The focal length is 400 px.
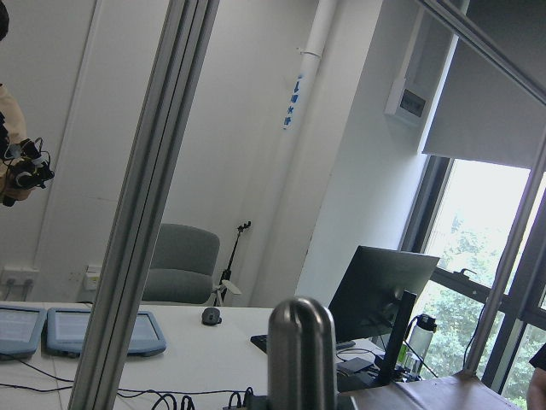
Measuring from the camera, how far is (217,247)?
7.645 feet

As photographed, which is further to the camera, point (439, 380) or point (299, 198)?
point (299, 198)

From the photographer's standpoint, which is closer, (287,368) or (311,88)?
(287,368)

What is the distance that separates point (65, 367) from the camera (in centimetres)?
93.7

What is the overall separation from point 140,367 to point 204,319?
389 millimetres

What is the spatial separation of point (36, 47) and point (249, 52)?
51.19 inches

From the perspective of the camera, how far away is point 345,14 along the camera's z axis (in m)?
2.554

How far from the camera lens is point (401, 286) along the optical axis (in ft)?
4.325

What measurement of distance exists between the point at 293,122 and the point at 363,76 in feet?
1.730

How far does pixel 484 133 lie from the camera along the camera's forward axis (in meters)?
2.570

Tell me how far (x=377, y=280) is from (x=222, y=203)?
188.1cm

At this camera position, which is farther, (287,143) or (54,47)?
(287,143)

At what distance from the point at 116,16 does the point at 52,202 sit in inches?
44.07

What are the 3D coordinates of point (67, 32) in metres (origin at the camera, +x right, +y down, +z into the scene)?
(-1.115, -0.945, 2.143)

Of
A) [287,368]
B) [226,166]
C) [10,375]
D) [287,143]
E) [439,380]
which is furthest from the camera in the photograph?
[226,166]

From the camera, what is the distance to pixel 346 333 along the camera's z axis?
121.8cm

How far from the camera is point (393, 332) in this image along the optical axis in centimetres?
124.2

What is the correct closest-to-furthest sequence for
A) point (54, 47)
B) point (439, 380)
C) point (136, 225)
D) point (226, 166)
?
1. point (136, 225)
2. point (439, 380)
3. point (54, 47)
4. point (226, 166)

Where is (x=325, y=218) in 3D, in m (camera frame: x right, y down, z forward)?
(0.332, 0.070, 2.530)

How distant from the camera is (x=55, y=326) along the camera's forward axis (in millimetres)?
1044

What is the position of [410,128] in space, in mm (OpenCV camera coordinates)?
(966, -554, 2793)

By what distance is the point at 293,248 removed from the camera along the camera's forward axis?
8.573 feet

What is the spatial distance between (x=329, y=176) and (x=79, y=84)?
153.6cm
